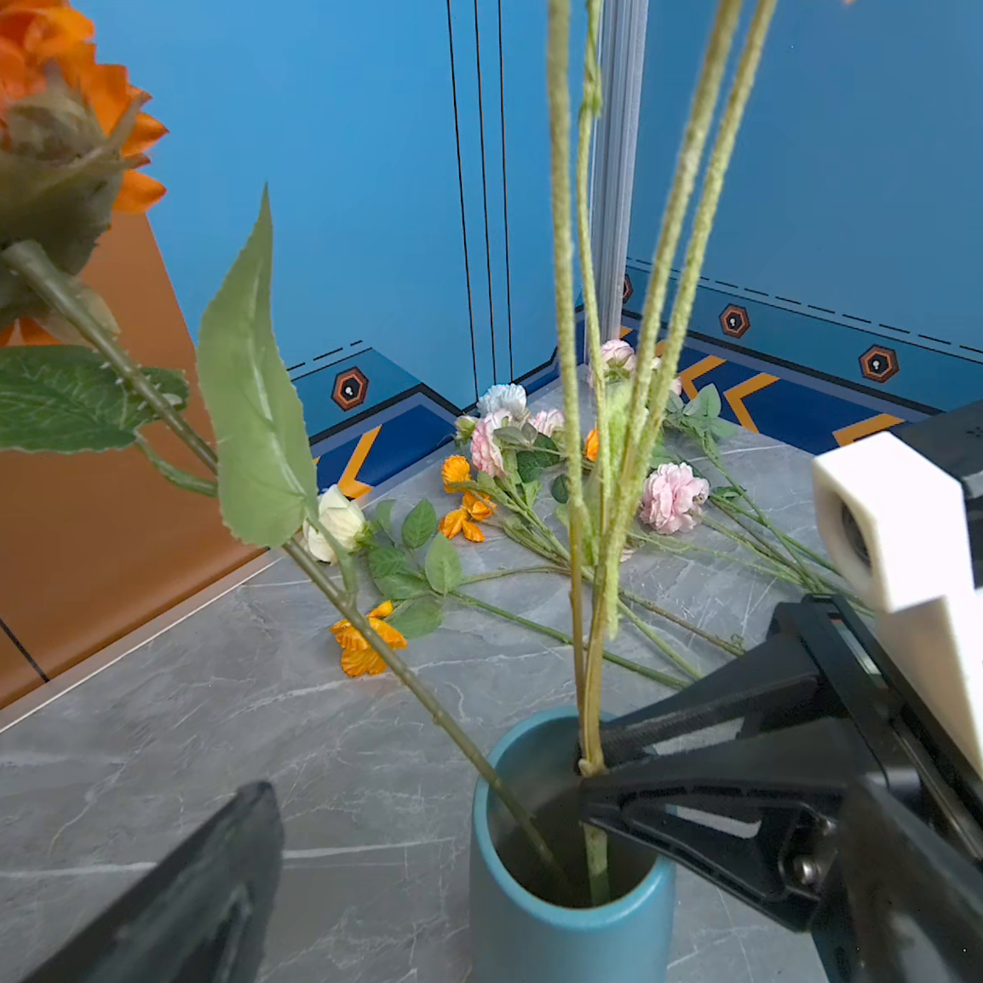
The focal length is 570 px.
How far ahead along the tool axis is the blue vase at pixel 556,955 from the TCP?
1.5in
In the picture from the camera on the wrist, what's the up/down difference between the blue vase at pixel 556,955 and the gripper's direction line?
down 4.6in
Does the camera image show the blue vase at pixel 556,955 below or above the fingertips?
below
